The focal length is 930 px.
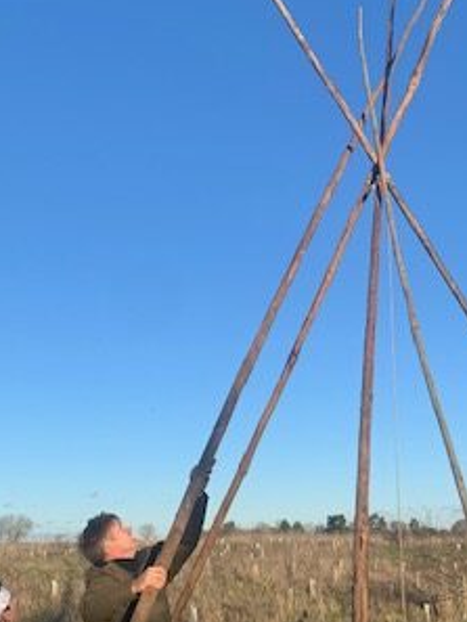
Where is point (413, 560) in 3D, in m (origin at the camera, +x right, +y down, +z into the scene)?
(4.24, 5.90, 21.26)

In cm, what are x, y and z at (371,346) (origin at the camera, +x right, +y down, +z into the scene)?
(62, 17, 415)

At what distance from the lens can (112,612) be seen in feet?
14.7

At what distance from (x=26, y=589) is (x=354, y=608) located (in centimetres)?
1198

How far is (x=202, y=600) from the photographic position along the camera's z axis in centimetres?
1336

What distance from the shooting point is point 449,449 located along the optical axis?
4923 mm

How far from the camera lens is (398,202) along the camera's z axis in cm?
480

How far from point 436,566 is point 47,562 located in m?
9.32

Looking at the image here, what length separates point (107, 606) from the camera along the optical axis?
4.48m

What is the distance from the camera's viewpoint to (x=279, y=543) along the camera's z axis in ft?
100.0

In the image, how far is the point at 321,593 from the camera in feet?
46.9

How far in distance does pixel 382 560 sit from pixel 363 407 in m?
18.2

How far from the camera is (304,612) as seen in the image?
12.2 m

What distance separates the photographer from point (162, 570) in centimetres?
399

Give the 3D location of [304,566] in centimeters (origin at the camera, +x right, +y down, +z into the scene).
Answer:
(149, 539, 1914)
